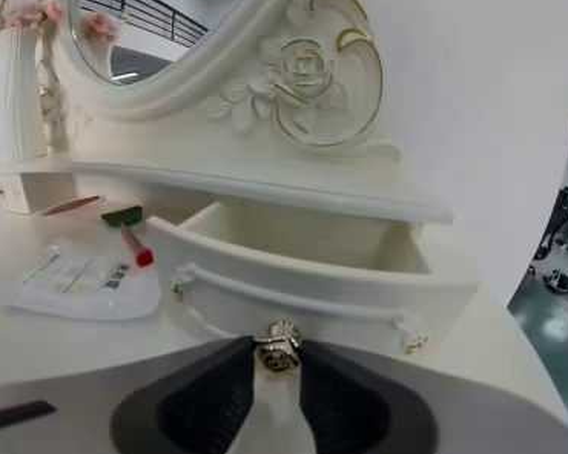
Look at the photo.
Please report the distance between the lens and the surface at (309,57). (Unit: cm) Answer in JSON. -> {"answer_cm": 20.4}
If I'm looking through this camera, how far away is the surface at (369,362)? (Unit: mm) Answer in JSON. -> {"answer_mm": 77}
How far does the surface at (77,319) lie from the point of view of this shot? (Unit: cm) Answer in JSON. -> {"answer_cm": 13.1}
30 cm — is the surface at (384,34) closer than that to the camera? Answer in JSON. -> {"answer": true}
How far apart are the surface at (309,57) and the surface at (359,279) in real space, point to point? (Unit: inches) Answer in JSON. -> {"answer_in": 8.7}
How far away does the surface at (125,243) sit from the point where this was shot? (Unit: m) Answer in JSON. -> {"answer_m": 0.233}
